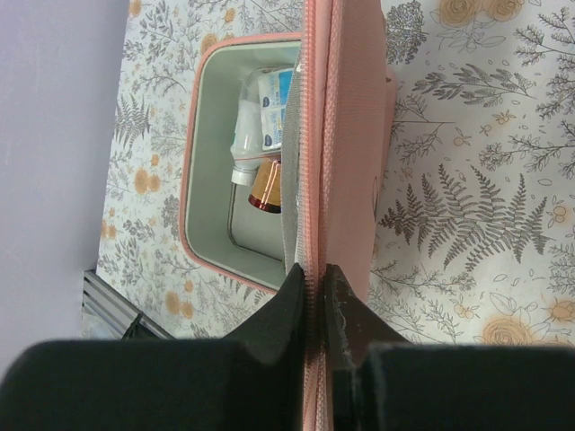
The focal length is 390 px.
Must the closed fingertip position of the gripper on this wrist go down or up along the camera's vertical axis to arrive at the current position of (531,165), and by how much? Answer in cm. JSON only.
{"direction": "up", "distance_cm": 6.3}

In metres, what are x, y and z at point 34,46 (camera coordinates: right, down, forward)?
(-0.412, -0.277, 0.670)

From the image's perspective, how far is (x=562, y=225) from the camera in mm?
303

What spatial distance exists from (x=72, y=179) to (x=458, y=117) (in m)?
0.711

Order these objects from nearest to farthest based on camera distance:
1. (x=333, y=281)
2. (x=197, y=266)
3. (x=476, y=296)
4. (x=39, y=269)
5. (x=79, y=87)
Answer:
(x=333, y=281), (x=476, y=296), (x=197, y=266), (x=79, y=87), (x=39, y=269)

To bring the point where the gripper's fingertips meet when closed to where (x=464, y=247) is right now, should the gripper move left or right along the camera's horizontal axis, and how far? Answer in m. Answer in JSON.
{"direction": "right", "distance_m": 0.156}

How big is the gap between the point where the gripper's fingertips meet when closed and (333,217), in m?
0.027

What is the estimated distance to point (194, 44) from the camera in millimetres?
599

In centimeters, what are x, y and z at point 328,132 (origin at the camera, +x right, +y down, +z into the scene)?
(1.3, -2.6, 12.0)

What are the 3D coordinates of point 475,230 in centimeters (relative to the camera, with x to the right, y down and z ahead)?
(17.5, 1.4, 34.7)

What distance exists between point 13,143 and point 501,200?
2.461 feet

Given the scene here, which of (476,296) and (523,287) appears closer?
(523,287)

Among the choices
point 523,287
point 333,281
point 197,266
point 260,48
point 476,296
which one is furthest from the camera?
point 197,266

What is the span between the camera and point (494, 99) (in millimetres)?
334

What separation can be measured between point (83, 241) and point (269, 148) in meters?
0.581

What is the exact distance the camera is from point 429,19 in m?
0.370

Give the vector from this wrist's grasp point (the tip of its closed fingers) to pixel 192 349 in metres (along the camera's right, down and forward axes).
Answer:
(-0.020, -0.009, -0.115)

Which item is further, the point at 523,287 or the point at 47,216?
the point at 47,216

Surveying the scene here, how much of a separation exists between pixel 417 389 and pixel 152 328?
0.733m

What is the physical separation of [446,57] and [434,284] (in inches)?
8.64

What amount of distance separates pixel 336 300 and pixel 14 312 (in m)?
0.872

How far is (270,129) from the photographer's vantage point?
1.362 feet

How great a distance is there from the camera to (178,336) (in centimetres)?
64.8

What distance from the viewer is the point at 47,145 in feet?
2.390

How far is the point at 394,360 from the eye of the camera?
0.031m

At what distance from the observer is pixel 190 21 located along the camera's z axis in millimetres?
604

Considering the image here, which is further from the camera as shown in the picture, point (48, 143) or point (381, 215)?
point (48, 143)
